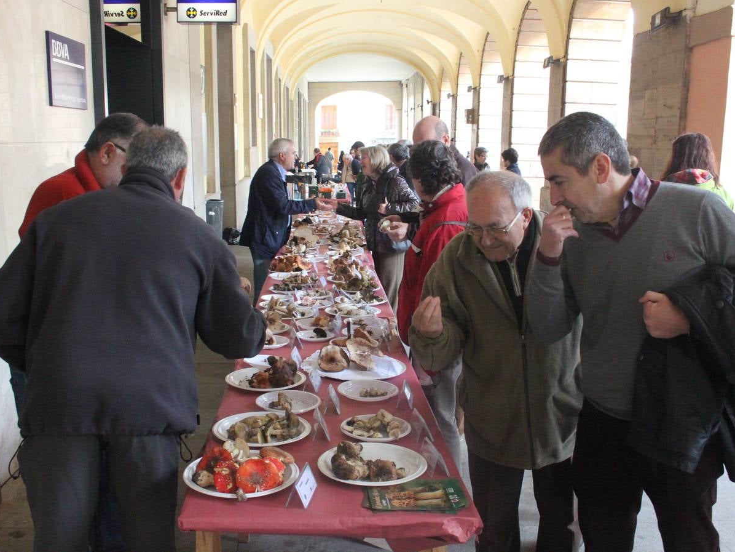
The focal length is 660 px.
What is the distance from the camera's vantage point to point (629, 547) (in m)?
1.99

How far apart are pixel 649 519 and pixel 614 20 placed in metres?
9.97

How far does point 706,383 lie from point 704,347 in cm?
9

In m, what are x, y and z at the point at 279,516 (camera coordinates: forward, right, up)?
(1.63, -0.22, -0.59)

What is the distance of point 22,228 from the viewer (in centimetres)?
248

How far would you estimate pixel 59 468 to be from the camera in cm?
177

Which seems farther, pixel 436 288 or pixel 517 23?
pixel 517 23

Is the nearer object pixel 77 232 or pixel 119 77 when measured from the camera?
pixel 77 232

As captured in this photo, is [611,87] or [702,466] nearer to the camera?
[702,466]

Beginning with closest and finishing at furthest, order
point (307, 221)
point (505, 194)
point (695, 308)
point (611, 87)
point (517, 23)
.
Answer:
point (695, 308)
point (505, 194)
point (307, 221)
point (611, 87)
point (517, 23)

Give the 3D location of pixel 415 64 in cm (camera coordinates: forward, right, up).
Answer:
(2672, 192, 851)

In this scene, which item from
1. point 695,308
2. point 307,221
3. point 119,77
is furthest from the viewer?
point 307,221

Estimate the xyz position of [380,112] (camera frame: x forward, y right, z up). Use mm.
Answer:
(48598, 925, 11956)

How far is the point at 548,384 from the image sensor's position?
2.14 m

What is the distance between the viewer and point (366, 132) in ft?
160

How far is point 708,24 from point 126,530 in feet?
24.0

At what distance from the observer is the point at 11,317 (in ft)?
5.88

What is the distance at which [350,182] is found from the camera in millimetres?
14080

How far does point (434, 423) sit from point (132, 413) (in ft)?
3.12

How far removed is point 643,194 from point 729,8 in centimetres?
597

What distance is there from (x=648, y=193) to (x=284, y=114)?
2289 centimetres

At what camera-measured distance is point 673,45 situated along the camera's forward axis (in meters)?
7.47

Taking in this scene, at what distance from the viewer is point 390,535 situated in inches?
64.1
